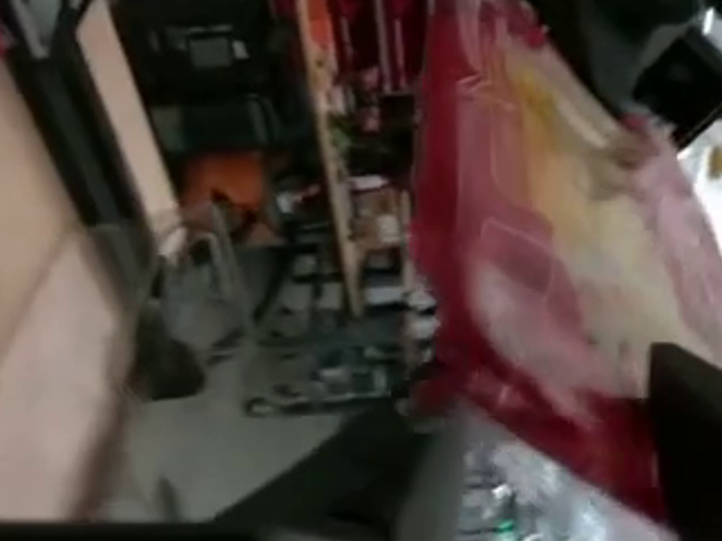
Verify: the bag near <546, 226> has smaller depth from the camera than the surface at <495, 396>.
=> No.
